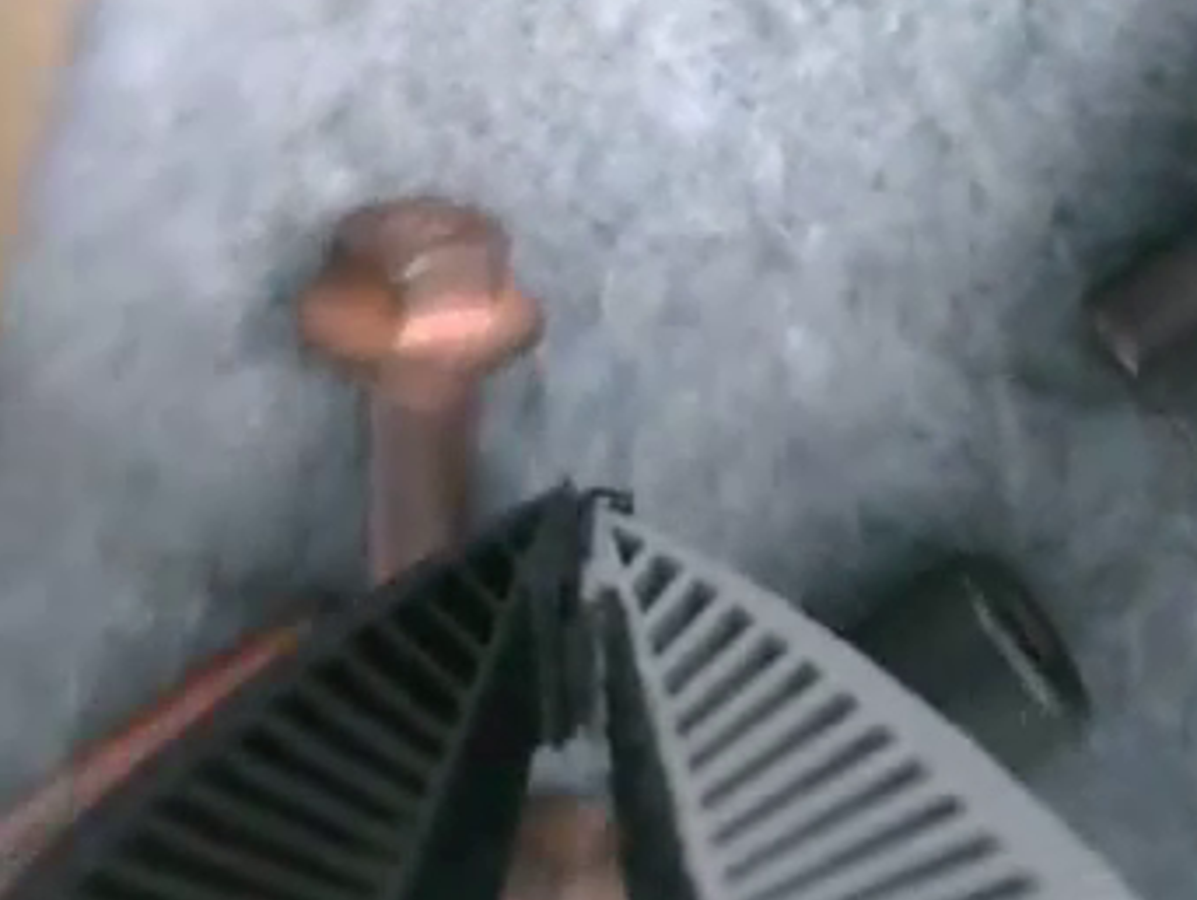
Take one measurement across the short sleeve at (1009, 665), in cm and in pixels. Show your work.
True span ~ 1.8 cm
Edges: (900, 579), (1079, 720)
Apparent span = sqrt((1079 - 900)**2 + (720 - 579)**2) = 228 px
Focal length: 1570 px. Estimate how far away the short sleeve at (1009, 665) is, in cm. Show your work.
Distance from the camera = focal length * true span / apparent span = 1570 * 1.8 / 228 = 12.4 cm
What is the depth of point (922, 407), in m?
0.135
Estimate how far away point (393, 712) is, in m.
0.103
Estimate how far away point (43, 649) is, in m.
0.153
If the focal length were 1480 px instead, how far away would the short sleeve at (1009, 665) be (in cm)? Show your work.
Distance from the camera = focal length * true span / apparent span = 1480 * 1.8 / 228 = 11.7 cm
